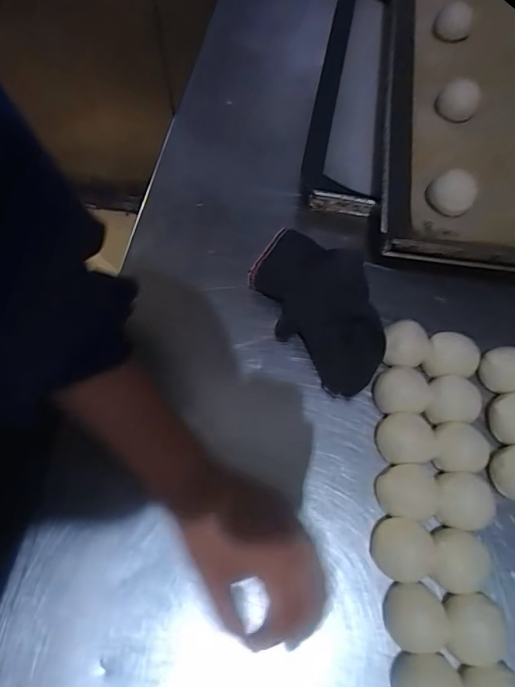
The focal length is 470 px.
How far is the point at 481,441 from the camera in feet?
1.20

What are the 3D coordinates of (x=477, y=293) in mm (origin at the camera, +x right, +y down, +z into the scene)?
(202, -46, 429)

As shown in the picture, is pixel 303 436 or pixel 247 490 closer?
pixel 247 490

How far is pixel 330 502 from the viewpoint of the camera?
36.5cm

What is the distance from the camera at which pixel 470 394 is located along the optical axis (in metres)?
0.37

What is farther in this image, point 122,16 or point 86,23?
point 86,23

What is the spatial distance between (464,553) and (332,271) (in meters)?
0.25

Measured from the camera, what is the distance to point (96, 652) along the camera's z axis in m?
0.33

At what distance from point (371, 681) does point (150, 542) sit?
182mm

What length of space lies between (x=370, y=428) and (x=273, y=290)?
14.9 centimetres

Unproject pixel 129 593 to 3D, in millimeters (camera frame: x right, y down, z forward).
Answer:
(-94, 184, 344)

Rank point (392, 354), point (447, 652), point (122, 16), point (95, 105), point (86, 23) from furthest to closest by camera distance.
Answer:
point (95, 105), point (86, 23), point (122, 16), point (392, 354), point (447, 652)

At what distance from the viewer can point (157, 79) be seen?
3.257ft

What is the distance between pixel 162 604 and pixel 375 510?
17.2 cm

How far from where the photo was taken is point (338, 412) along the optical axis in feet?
1.28

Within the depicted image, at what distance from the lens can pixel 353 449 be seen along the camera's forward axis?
1.239 ft

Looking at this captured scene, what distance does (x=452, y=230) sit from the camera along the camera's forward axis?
0.42 m

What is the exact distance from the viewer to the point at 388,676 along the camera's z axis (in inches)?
12.57

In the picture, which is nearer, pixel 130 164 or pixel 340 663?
pixel 340 663

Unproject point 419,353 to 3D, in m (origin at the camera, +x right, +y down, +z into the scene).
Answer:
(0.136, 0.009, 0.394)

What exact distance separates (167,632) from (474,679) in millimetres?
210

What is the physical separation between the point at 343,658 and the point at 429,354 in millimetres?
237

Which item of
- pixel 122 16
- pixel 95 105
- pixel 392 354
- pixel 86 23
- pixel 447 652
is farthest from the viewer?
pixel 95 105
